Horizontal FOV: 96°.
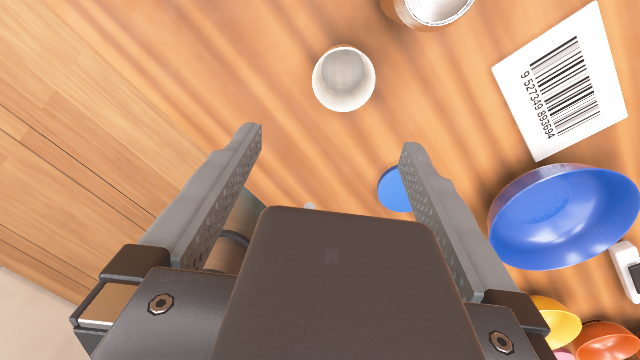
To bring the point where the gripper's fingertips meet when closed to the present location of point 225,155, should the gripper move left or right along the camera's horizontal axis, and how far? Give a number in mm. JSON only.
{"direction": "left", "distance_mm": 48}

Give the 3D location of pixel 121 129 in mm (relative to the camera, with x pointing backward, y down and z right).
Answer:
(-1356, -238, -937)

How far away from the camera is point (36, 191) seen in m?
1.59

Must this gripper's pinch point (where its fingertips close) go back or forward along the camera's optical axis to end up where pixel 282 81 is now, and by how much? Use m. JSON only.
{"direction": "forward", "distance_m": 0.196}

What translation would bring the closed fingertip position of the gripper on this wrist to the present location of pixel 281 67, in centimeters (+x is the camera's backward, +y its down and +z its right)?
(-18.7, -11.9, -5.4)

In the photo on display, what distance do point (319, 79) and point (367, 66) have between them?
0.06 m

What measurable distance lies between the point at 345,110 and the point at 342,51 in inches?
2.89

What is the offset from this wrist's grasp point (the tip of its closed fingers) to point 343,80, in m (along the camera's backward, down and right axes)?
(-0.182, -0.101, 0.022)

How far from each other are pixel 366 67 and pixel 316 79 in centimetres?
6.1

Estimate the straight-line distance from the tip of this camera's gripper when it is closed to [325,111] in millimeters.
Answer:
225

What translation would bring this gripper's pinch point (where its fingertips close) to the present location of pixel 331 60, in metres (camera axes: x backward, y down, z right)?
(-0.171, -0.121, 0.007)

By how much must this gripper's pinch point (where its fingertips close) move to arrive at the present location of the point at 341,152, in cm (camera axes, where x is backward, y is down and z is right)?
(-24.5, -2.0, 2.4)

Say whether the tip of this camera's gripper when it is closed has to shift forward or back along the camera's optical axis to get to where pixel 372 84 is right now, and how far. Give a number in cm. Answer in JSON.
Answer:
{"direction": "forward", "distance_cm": 13.5}

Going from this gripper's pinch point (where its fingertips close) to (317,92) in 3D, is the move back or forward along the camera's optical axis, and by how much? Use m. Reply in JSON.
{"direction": "forward", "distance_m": 0.145}

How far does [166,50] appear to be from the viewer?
1.150 ft

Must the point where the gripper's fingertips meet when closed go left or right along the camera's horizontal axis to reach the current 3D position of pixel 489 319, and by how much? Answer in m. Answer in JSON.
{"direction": "right", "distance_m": 0.029}

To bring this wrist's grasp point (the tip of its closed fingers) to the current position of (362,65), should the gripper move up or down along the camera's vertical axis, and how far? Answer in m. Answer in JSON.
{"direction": "up", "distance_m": 0.115}

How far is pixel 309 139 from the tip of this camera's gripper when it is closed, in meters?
0.24

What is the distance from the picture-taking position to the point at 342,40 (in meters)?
0.33

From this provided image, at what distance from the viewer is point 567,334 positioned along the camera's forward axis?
54.2 centimetres
